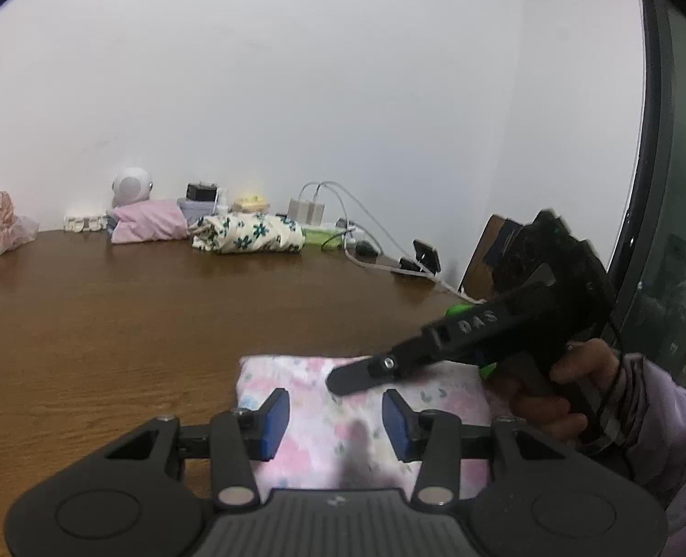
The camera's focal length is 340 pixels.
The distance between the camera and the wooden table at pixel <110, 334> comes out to 11 inches.
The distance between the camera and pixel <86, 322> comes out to 11 inches.
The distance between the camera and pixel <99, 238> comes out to 20 inches.
